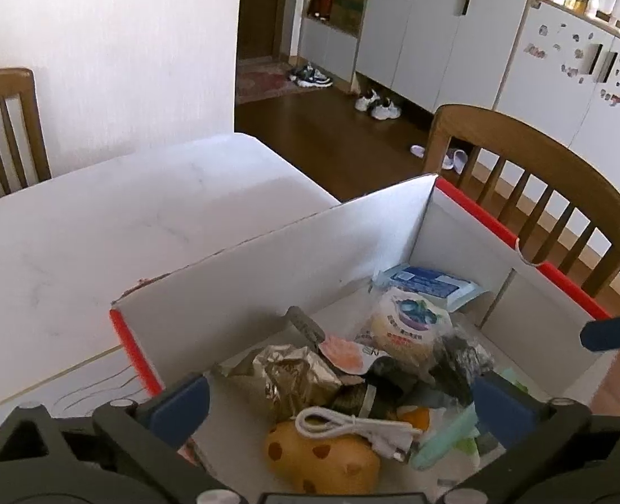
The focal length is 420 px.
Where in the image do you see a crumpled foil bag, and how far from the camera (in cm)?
(285, 379), 24.9 cm

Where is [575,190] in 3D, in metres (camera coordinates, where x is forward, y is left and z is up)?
(0.628, -0.463, 0.116)

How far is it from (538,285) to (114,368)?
34.6cm

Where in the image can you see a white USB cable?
(358, 427)

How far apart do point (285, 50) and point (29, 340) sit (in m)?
3.01

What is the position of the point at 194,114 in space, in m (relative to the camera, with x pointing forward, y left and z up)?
(1.246, 0.367, 0.435)

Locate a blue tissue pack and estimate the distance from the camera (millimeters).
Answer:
(429, 284), 353 millimeters

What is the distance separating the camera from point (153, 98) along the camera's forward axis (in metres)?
1.12

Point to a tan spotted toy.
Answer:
[319,458]

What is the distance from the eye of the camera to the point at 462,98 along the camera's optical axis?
192.2 cm

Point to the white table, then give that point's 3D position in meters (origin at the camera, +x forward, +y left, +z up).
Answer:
[66, 250], at (0.393, 0.259, 0.005)

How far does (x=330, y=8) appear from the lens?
8.052ft

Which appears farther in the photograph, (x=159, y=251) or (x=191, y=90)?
(x=191, y=90)

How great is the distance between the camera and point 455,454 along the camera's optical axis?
24.1 cm

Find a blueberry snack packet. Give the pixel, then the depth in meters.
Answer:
(406, 323), 0.304 meters

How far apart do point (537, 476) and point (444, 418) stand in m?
0.20

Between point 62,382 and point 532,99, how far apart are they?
1933 millimetres

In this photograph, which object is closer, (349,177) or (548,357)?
(548,357)

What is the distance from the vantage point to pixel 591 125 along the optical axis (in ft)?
4.62

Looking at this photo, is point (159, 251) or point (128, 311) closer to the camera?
point (128, 311)

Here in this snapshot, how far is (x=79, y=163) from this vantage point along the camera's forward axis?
1093 millimetres

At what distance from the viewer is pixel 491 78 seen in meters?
1.73

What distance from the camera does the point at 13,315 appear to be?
0.33 m
